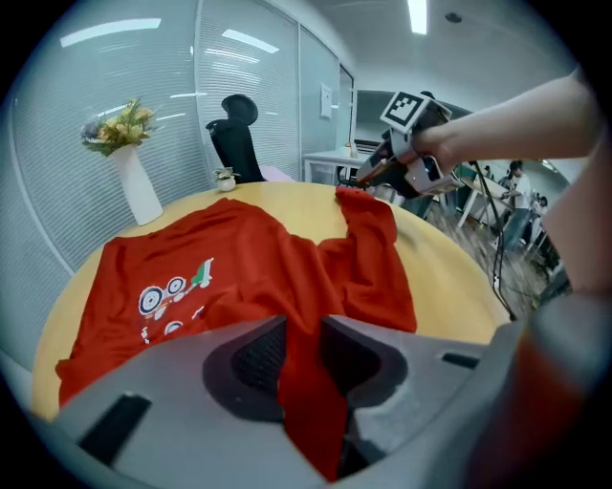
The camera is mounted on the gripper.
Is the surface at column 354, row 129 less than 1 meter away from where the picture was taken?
No.
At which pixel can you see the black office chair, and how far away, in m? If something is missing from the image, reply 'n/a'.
column 234, row 135, 0.51 meters
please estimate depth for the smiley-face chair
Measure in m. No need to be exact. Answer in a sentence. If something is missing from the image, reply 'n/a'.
n/a
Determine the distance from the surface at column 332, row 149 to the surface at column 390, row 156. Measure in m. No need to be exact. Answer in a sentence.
The direct distance between the surface at column 332, row 149 and the surface at column 390, row 156 works out to 2.48 meters.
